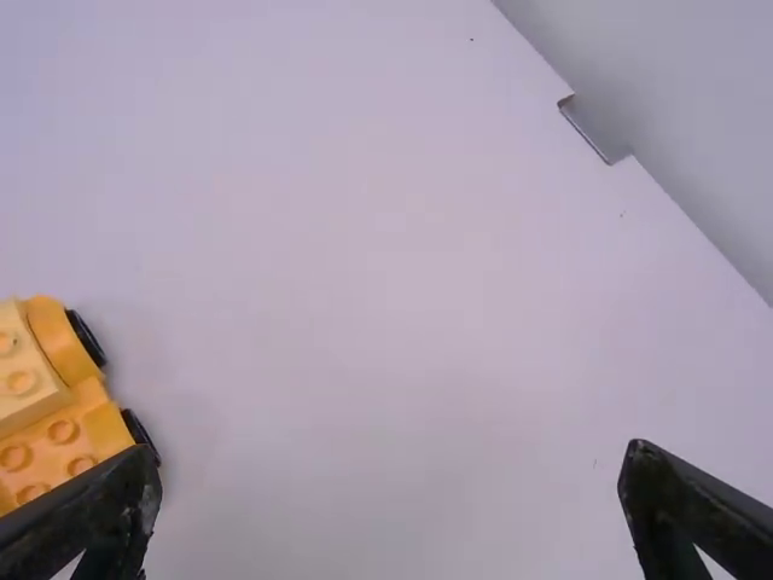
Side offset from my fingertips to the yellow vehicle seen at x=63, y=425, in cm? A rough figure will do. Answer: Left: 12 centimeters
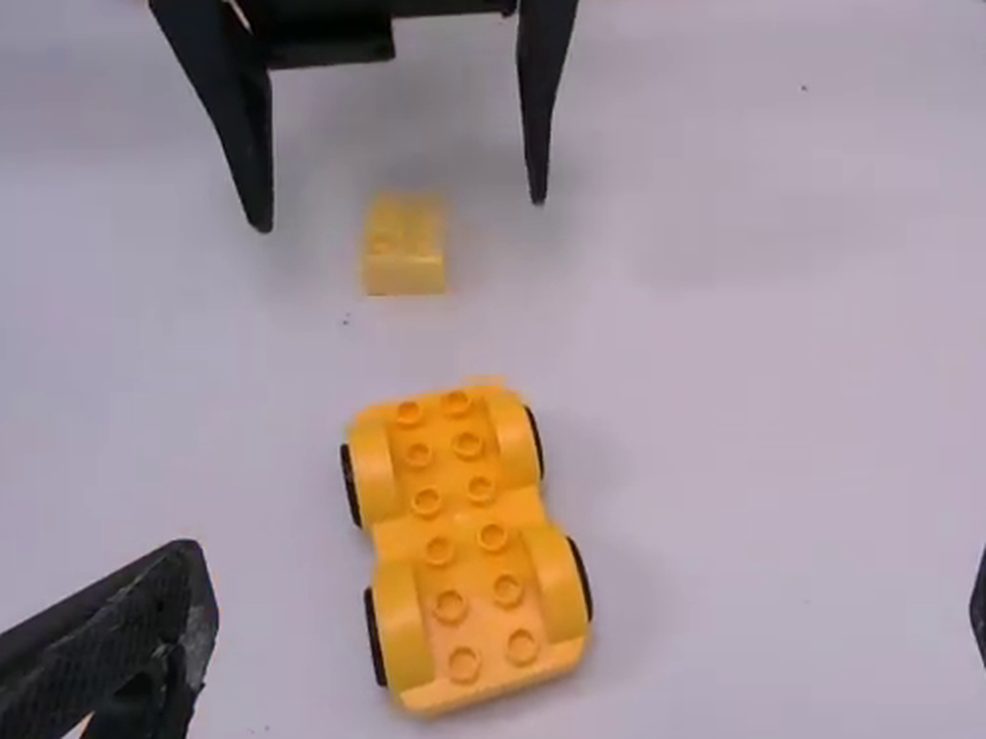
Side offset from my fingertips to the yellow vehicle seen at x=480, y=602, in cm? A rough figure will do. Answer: Left: 3 centimeters
